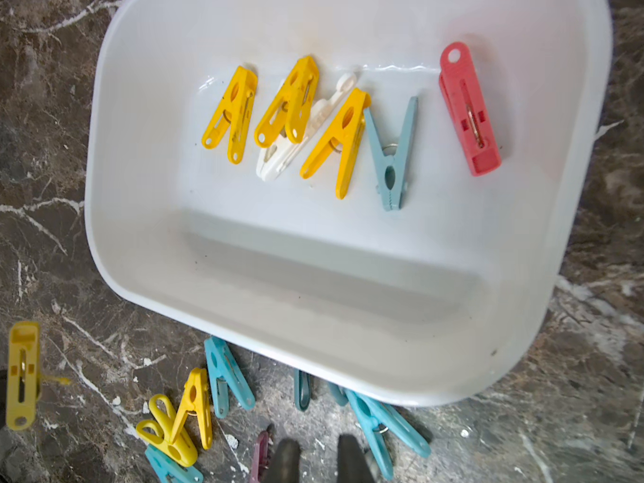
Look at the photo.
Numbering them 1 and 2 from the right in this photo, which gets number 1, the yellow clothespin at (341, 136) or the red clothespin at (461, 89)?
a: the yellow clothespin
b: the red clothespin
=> b
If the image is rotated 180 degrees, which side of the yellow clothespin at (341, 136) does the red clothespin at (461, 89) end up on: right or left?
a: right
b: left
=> b
